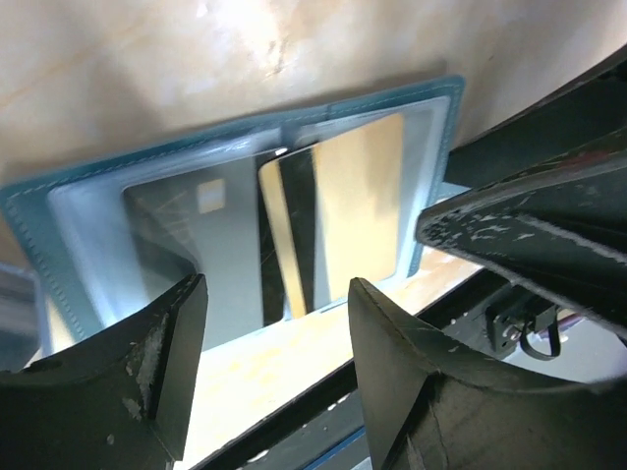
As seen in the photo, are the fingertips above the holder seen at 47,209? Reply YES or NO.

NO.

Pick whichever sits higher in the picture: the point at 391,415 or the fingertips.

The fingertips.

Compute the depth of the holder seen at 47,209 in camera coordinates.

12.2 cm.

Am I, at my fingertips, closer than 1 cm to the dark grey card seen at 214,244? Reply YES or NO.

NO.

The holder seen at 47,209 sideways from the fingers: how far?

6.5 cm left.

